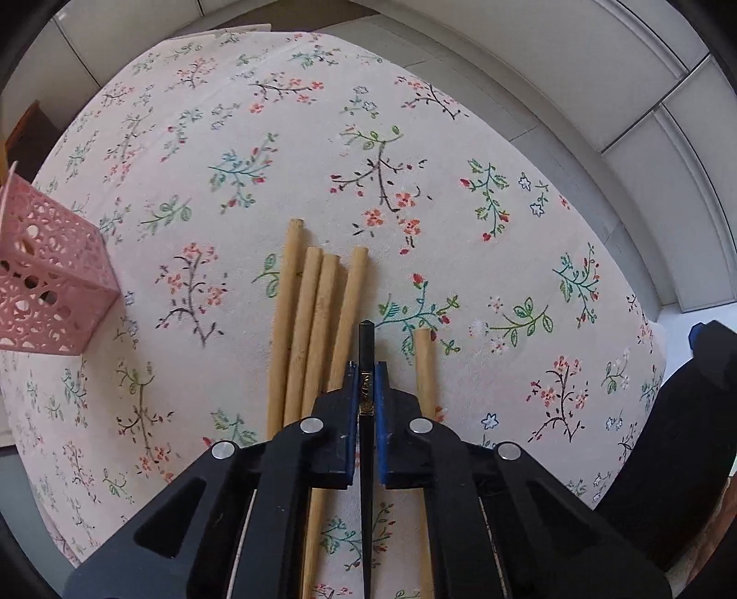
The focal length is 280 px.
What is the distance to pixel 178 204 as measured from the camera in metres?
0.138

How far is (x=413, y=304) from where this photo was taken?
13.6 cm

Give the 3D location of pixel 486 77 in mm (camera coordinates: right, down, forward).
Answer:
(298, -568, 505)

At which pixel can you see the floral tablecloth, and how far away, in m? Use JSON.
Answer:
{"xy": [277, 152], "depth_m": 0.145}

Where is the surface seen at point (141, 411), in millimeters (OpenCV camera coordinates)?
(-134, 65, 118)

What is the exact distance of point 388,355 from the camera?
0.132 metres

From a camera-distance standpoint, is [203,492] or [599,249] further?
[599,249]

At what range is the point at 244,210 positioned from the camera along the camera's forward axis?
139 millimetres

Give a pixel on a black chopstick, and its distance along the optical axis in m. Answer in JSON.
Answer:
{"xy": [365, 341], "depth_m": 0.124}

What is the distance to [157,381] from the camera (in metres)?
0.122

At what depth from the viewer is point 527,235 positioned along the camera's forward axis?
14.6cm

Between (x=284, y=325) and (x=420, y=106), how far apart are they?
0.162 metres

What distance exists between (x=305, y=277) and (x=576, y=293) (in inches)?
6.29

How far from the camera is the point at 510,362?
13.4cm

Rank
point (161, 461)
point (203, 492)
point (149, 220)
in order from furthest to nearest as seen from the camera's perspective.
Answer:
point (149, 220) → point (161, 461) → point (203, 492)

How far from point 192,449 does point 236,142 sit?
185 mm

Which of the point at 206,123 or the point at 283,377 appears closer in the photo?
the point at 283,377

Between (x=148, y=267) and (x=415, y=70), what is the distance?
66.9 cm

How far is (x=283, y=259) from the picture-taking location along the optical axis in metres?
0.130

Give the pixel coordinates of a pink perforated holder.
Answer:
(42, 281)
